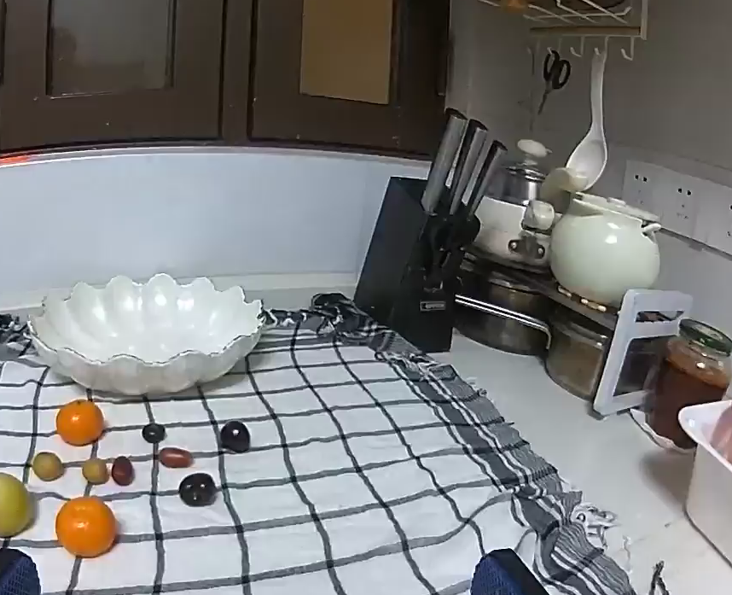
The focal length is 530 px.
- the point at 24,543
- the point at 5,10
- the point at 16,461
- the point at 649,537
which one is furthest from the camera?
the point at 5,10

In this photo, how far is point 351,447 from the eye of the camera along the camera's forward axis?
0.492m

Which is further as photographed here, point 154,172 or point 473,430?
point 154,172

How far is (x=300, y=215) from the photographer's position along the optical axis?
0.807 metres

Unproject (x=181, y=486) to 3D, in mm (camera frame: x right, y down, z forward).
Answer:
(-142, 146, 373)

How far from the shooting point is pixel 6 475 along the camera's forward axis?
30.5 cm

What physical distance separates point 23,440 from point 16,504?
13.8cm

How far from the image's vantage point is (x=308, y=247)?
83.1cm

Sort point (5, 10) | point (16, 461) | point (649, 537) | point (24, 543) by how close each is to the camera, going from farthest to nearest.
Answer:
1. point (5, 10)
2. point (649, 537)
3. point (16, 461)
4. point (24, 543)

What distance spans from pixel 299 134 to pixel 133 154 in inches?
10.93

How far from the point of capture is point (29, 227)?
616 mm

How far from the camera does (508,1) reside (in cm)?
63.3

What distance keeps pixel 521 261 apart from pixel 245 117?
472 millimetres

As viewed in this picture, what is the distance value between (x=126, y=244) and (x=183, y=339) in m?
0.170

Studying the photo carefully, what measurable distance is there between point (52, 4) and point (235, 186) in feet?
1.350

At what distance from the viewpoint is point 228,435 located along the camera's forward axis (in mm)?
454

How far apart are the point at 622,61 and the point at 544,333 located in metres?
0.454

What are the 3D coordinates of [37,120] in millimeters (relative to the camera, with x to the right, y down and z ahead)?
(-456, -284, 634)

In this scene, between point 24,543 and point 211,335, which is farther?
point 211,335

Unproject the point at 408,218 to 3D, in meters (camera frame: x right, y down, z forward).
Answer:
(0.058, -0.107, 0.703)

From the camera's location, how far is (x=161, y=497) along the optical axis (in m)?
0.376

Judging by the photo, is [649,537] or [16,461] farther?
[649,537]

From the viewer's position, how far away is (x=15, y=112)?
2.009 feet
